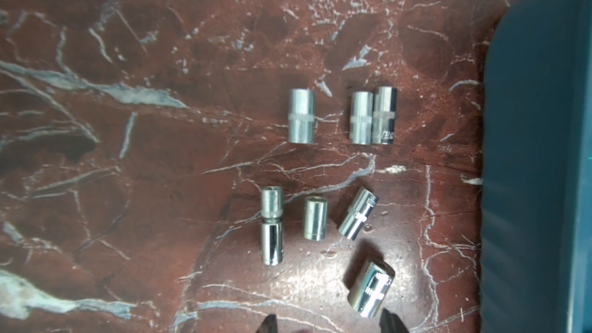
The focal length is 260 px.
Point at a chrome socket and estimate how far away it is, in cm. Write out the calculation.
Position in the image: (365, 201)
Opposite edges: (344, 236), (370, 192)
Span in the image = √((370 − 344)² + (236 − 192)²) = 51 px
Actual span ≈ 2.5 cm
Depth = focal length × actual span / span in the image = 260 × 2.5 / 51 = 12.7 cm
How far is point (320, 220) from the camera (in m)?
0.13
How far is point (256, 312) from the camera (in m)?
0.14
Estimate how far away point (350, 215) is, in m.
0.13
